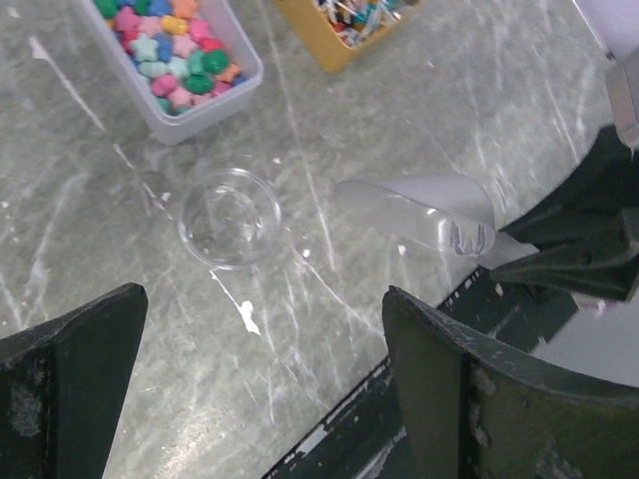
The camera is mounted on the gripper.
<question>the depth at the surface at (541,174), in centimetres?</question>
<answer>55.0 cm, roughly.</answer>
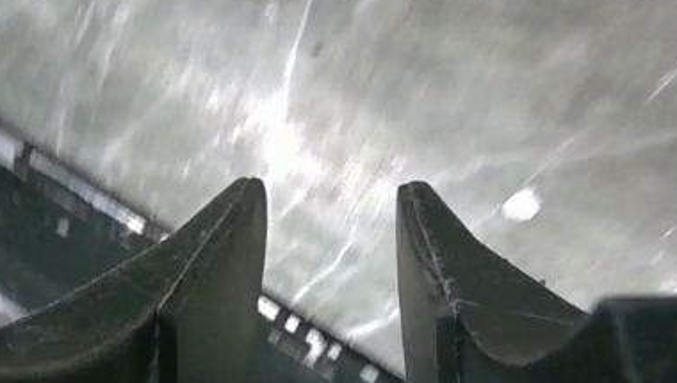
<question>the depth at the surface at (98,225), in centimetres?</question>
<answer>30.0 cm, roughly.</answer>
